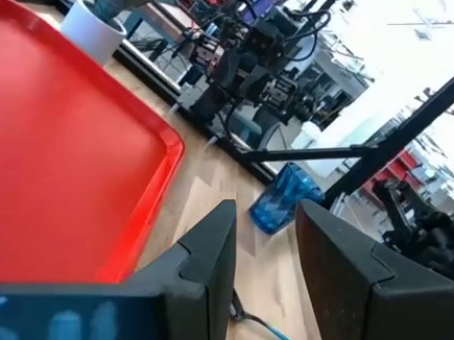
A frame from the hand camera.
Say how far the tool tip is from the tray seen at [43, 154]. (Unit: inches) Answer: 12.1
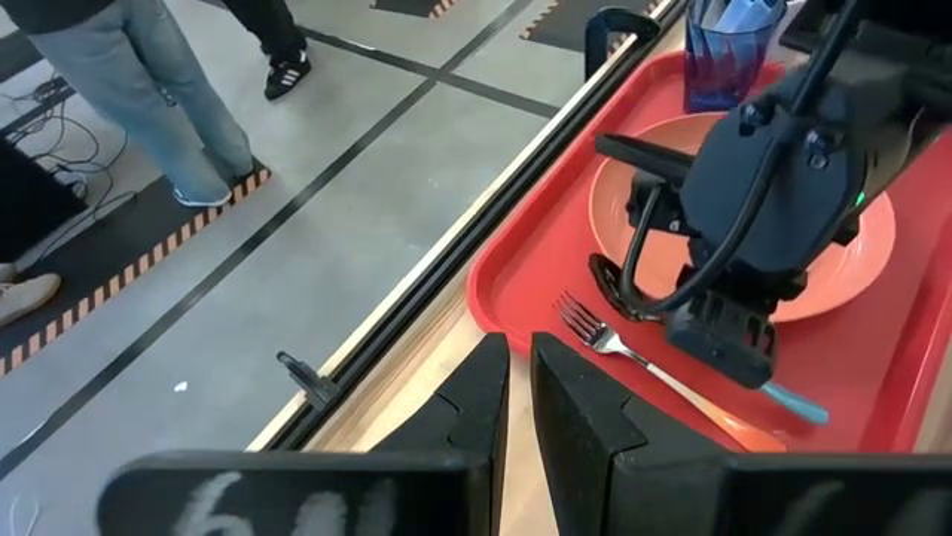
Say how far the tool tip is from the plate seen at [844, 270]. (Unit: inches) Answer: 15.9
